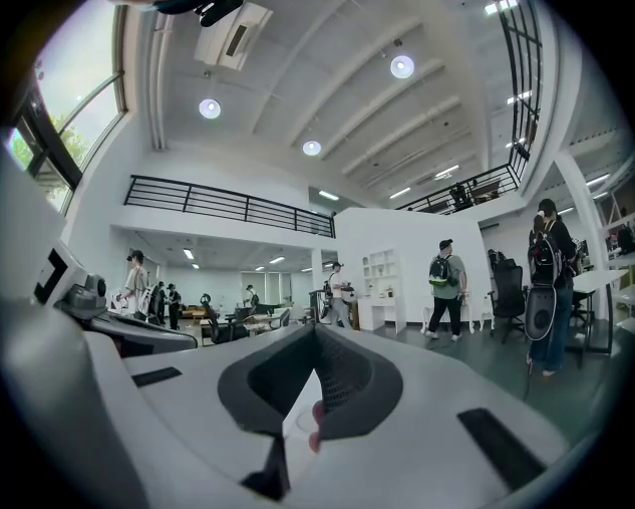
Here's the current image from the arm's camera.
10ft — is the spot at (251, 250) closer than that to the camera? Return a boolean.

False

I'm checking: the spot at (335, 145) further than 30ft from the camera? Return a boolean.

False

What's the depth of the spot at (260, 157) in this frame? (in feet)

13.4ft

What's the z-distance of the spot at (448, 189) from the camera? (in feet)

11.5ft

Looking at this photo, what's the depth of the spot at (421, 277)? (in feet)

9.5ft

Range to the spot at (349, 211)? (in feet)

15.0ft

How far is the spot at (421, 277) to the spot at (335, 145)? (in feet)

16.4ft

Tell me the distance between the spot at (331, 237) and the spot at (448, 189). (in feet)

13.6ft

